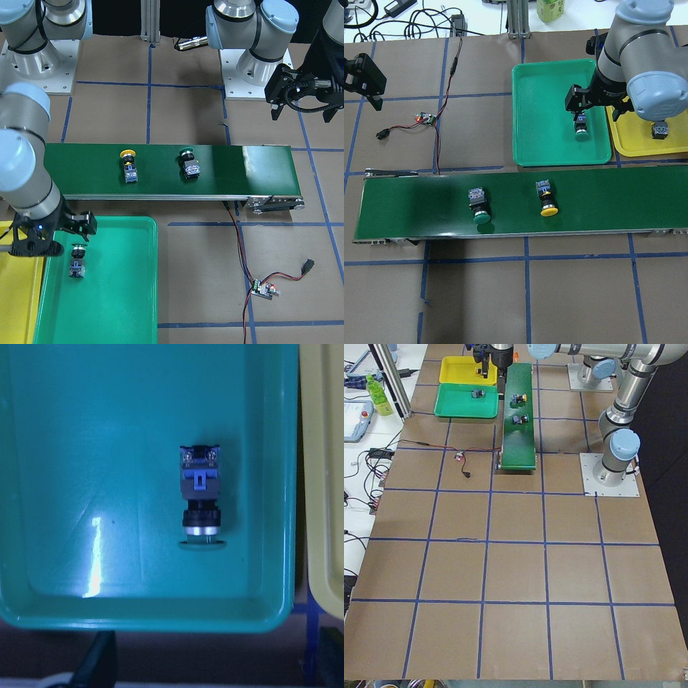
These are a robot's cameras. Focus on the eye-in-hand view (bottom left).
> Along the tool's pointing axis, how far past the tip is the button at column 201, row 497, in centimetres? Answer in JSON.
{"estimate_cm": 8.4}
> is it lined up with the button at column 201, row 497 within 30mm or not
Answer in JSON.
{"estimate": false}
